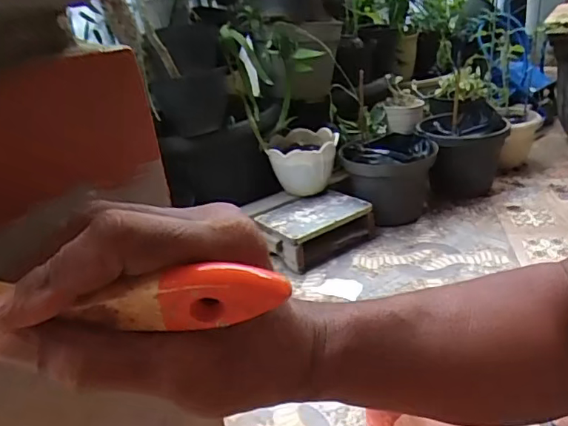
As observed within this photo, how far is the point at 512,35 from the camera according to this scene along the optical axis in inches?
69.38

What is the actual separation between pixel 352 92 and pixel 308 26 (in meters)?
0.24

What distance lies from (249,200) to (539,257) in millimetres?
752

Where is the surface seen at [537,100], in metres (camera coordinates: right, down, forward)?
(0.998, -0.445, 2.015)

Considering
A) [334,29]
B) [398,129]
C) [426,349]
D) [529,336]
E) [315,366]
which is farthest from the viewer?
[398,129]

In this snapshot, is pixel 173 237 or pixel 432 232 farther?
pixel 432 232

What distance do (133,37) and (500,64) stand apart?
1.16 metres

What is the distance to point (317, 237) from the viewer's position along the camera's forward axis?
128.9 cm

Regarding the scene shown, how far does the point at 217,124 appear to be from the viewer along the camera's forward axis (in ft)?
4.39

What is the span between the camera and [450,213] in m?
1.47

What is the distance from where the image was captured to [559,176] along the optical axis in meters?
1.63

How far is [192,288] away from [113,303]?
0.097ft

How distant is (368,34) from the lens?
164.0cm

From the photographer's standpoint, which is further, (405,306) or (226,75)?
(226,75)

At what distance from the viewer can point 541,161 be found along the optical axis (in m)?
1.75

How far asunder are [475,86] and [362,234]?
70.5 cm

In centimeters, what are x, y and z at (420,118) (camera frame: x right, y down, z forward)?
(42.9, -29.7, 163.1)

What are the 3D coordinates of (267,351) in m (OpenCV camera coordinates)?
(-0.007, 0.058, 0.218)

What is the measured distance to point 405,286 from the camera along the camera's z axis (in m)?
1.18

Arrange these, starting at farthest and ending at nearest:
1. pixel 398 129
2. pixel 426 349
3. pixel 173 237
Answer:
pixel 398 129
pixel 426 349
pixel 173 237

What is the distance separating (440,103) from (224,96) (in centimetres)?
72.7

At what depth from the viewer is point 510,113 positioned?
1741mm

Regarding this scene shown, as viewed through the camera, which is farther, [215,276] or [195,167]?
[195,167]
